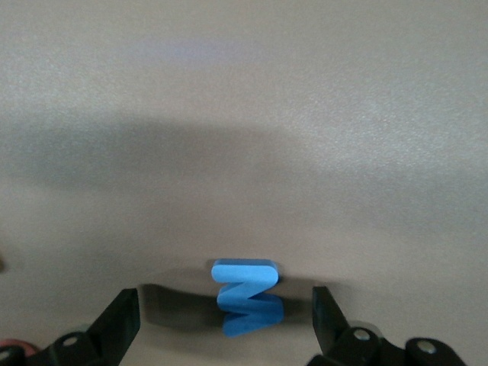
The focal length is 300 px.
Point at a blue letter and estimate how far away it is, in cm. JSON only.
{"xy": [255, 310], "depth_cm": 14.4}
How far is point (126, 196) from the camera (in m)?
0.144
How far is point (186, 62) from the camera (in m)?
0.136
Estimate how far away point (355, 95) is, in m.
0.137
